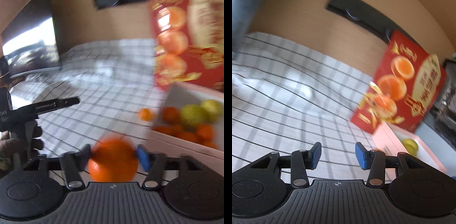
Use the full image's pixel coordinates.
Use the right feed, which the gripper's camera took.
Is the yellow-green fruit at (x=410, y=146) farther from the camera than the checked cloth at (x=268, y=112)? yes
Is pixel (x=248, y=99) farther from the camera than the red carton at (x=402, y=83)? no
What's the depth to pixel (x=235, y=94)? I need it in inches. Roughly 8.7 in from the viewpoint.
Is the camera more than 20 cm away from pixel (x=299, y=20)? yes
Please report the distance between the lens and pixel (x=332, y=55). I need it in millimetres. It's roughly 377 mm from the lens.
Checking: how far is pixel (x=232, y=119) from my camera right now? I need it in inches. Estimated at 6.8 in.
